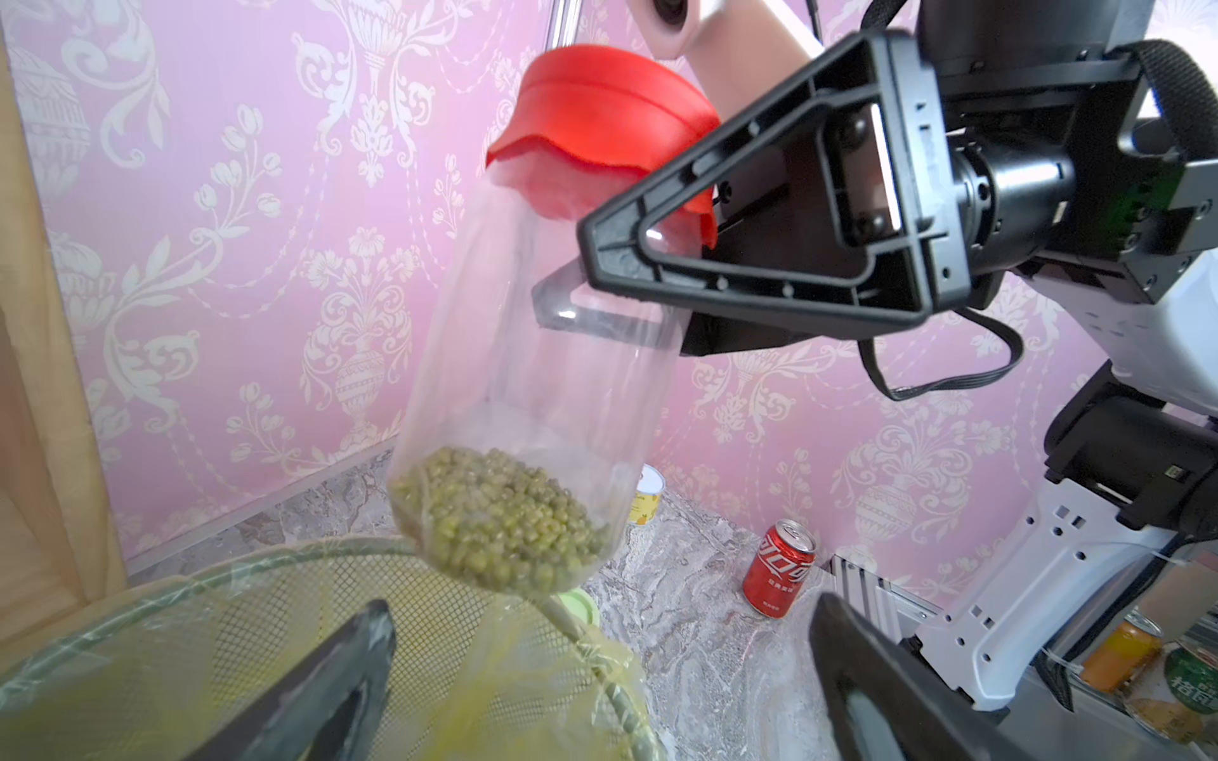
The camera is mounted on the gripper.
<question>how big is the red can seen at (x=784, y=559) lengthwise
I need it in centimeters. Just the number.</question>
<answer>12.5</answer>
<question>What depth would a depth sensor at the camera report for the lid seen at (x=619, y=112), in centimeters? Just the number.</question>
<answer>10.5</answer>
<question>The red can seen at (x=784, y=559) vs the small yellow container seen at (x=653, y=493), which is nearer the lens?</question>
<answer>red can</answer>
